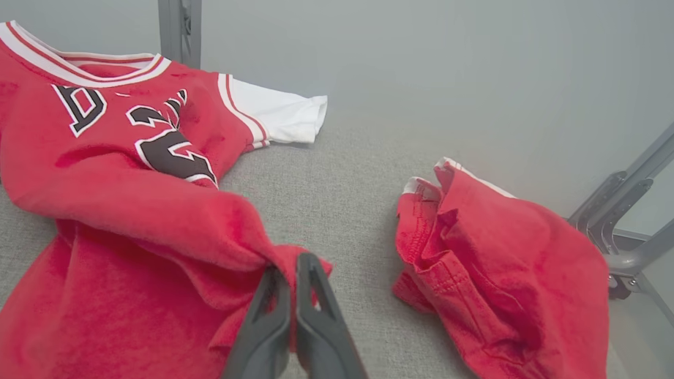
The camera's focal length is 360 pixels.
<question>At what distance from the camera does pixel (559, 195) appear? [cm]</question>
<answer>94.6 centimeters.</answer>
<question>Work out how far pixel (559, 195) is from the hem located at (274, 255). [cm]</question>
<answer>Roughly 101.3 centimeters.</answer>
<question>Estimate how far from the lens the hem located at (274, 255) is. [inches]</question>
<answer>Estimated at 3.7 inches.</answer>
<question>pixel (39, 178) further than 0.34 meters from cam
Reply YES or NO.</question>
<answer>NO</answer>
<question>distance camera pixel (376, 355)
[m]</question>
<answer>0.213 meters from the camera.</answer>
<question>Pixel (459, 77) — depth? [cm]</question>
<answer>73.3 centimeters, roughly.</answer>
